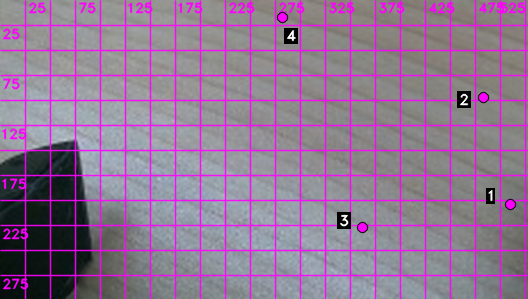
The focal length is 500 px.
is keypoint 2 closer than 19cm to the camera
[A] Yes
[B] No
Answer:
[A] Yes
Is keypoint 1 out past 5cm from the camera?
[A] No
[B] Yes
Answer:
[B] Yes
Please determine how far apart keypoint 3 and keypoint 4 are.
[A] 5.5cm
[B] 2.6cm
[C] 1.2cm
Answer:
[A] 5.5cm
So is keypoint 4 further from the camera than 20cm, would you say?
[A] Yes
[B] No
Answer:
[B] No
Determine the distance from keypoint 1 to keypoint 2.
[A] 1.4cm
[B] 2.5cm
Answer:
[B] 2.5cm
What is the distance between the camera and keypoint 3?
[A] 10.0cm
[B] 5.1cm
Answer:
[A] 10.0cm
